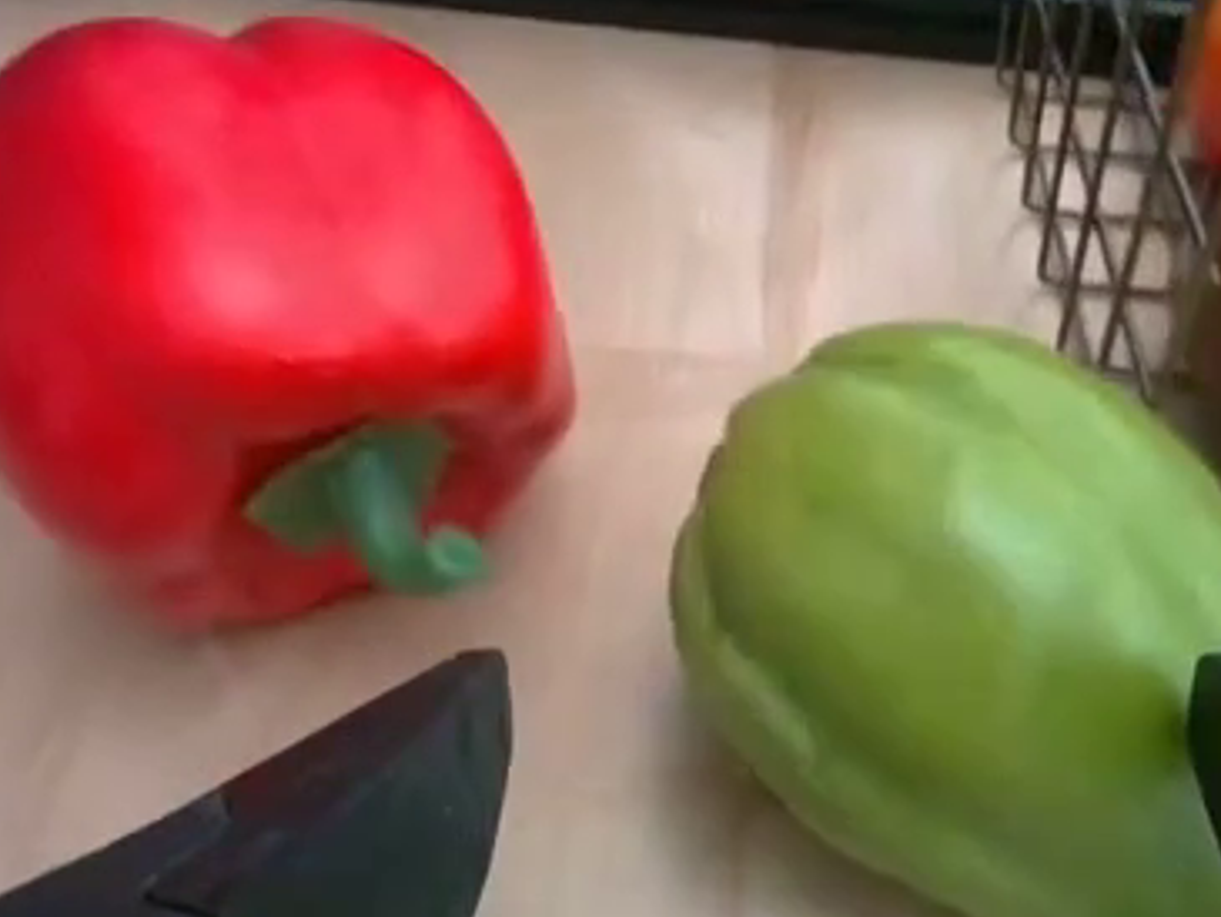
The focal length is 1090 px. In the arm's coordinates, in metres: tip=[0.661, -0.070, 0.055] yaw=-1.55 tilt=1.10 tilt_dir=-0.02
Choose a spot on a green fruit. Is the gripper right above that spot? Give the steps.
Green fruit: pixel (985, 647)
Going straight down, the gripper lands at: (837, 782)
Gap right in the picture: about 0.013 m
Gap up in the picture: about 0.007 m
Picture right, in the arm's axes = (cos(yaw), sin(yaw)) = (cos(-1.55), sin(-1.55)) = (0.021, -1.000)
Picture up, in the arm's axes = (-sin(yaw), cos(yaw)) = (1.000, 0.021)
Move = gap right * picture right + gap up * picture up = 0.013 * (0.021, -1.000) + 0.007 * (1.000, 0.021) = (0.007, -0.013) m
Goal = tip + move = (0.661, -0.070) + (0.007, -0.013) = (0.668, -0.083) m
Length of the move = sqrt(0.007^2 + (-0.013)^2) = 0.015 m
Lined up (within 0.02 m)? 0.015 < 0.02, so yes
